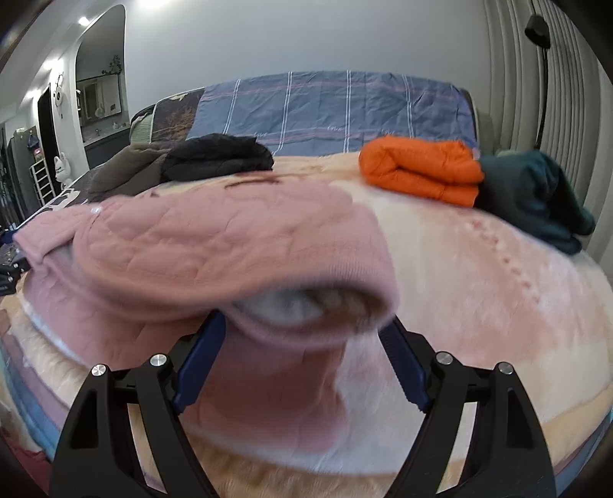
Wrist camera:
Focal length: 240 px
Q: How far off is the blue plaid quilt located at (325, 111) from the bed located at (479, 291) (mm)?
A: 1058mm
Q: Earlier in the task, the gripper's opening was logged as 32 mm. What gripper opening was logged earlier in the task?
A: 32 mm
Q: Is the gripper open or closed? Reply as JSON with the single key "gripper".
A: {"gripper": "open"}
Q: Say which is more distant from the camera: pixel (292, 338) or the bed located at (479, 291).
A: The bed located at (479, 291)
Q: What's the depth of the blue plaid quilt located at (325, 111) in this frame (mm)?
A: 968mm
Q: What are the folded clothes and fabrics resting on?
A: A bed
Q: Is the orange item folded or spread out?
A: Folded up
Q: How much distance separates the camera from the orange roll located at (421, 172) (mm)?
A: 323mm
